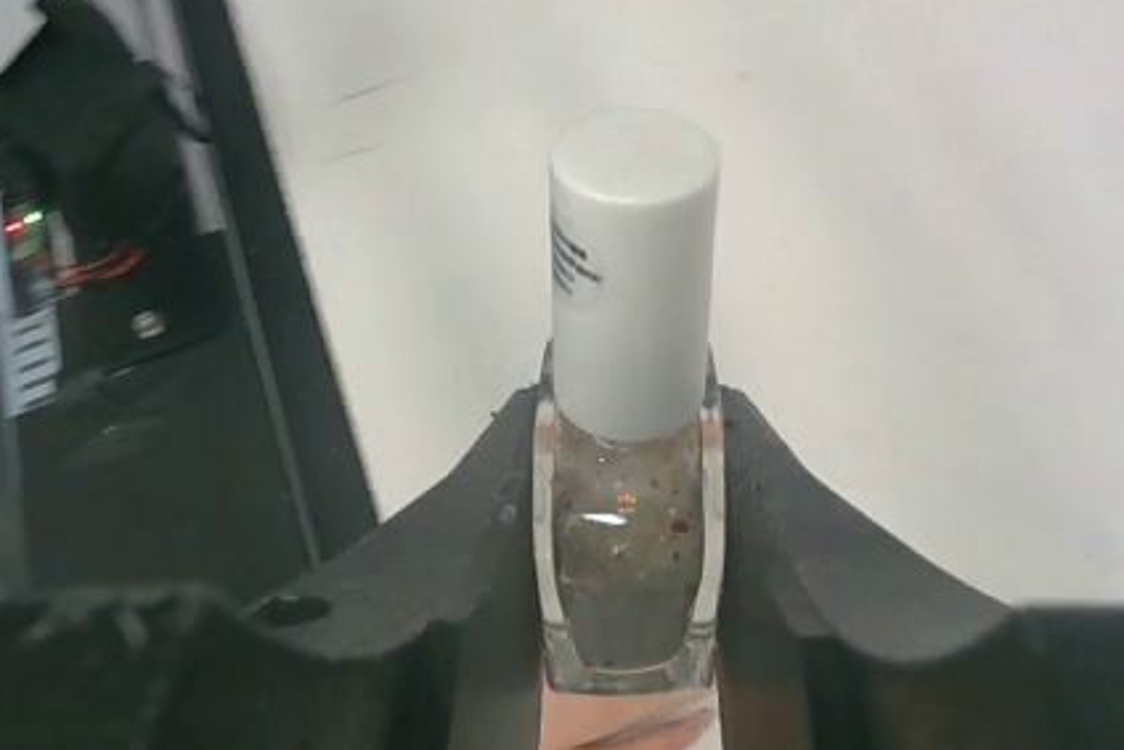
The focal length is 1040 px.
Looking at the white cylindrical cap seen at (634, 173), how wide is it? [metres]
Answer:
About 0.016 metres.
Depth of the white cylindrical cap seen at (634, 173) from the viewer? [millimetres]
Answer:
About 97 millimetres.
